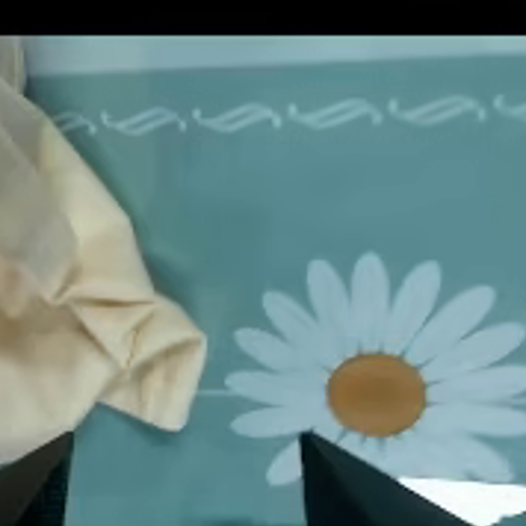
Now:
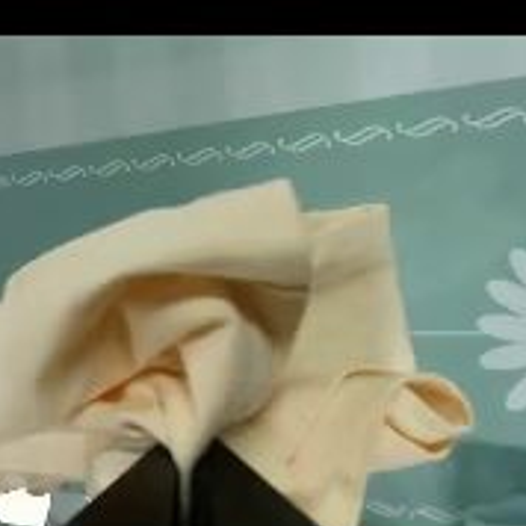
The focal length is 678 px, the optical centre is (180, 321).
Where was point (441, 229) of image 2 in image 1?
[177, 257]
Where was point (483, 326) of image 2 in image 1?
[232, 385]
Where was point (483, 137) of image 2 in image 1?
[228, 132]
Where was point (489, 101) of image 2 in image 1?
[235, 81]
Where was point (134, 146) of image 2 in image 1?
out of view
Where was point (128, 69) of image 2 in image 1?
out of view
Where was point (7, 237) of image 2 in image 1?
out of view
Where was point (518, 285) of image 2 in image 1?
[275, 337]
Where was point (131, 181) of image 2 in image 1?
out of view
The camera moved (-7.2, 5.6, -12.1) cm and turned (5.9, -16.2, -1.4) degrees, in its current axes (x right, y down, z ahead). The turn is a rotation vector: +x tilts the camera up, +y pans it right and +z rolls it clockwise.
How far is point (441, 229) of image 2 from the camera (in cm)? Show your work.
Match in image 1: (177, 257)
Lens distortion: small
Corrected for the turn = (177, 257) rotated by (-5.9, 16.2, 1.4) degrees = (374, 329)
Parallax in y = 329 - 229 = 100 px
Pixels from centre = 329 - 321 = 8 px
Depth = (focal length * move down - pixels from centre * move ahead) / parallax = (678 * 5.6 - 8 * (-12.1)) / 100 = (3796.8 - (-96.8)) / 100 = 3893.6 / 100 = 38.9 cm
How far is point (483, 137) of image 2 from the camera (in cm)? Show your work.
Match in image 1: (228, 132)
Lens distortion: small
Corrected for the turn = (228, 132) rotated by (-5.9, 16.2, 1.4) degrees = (431, 200)
Parallax in y = 200 - 137 = 63 px
Pixels from centre = 200 - 321 = -121 px
Depth = (focal length * move down - pixels from centre * move ahead) / parallax = (678 * 5.6 - (-121) * (-12.1)) / 63 = (3796.8 - 1464.1) / 63 = 2332.7 / 63 = 37.0 cm
